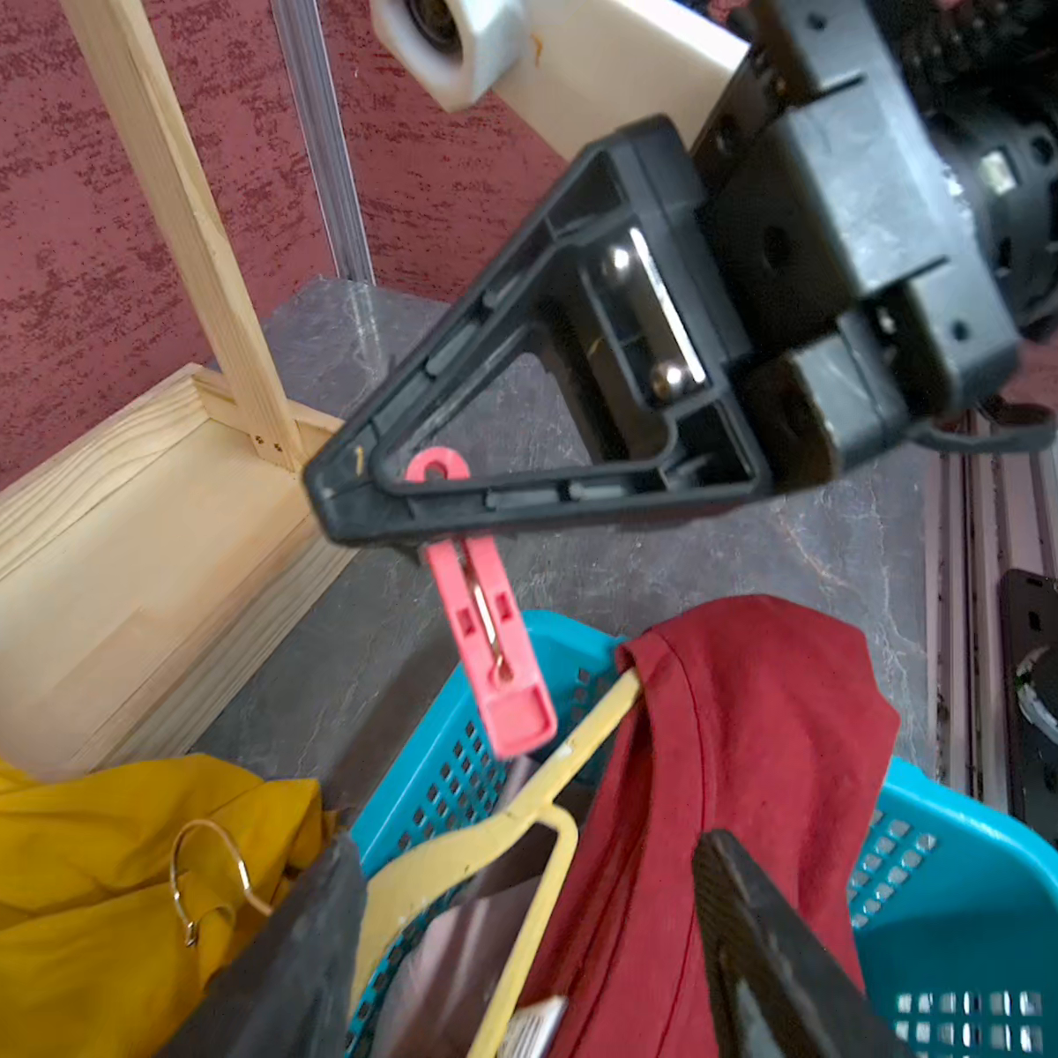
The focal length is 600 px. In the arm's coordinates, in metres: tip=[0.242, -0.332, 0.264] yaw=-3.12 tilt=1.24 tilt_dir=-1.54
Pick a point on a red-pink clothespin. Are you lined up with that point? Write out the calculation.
Red-pink clothespin: pixel (494, 643)
Spot straight below the gripper: (541, 999)
Gap right in the picture ~ -0.006 m
Gap up in the picture ~ 0.032 m
Picture right, in the arm's axes = (cos(yaw), sin(yaw)) = (cos(-3.12), sin(-3.12)) = (-1.000, -0.022)
Picture up, in the arm's axes = (-sin(yaw), cos(yaw)) = (0.022, -1.000)
Move = gap right * picture right + gap up * picture up = -0.006 * (-1.000, -0.022) + 0.032 * (0.022, -1.000) = (0.007, -0.032) m
Goal = tip + move = (0.242, -0.332) + (0.007, -0.032) = (0.249, -0.364) m
Distance to move = sqrt(0.007**2 + (-0.032)**2) = 0.033 m
Lined up (within 0.02 m)? 0.033 >= 0.02, so no
